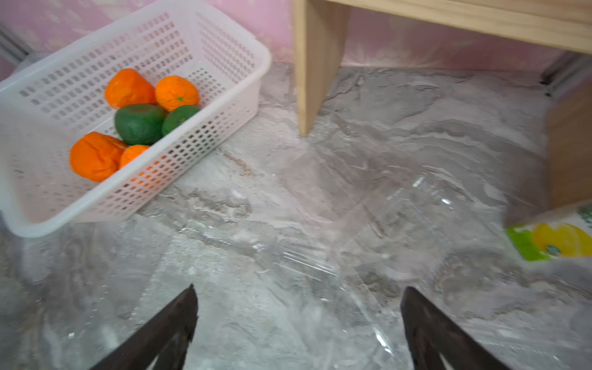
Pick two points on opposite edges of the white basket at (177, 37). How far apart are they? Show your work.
Real size ≈ 25.3 cm
Edges: (83, 37), (164, 187)
Apparent size = √((164 − 83)² + (187 − 37)²) = 170 px
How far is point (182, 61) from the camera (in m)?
0.41
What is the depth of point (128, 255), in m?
0.30
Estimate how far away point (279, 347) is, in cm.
24.8
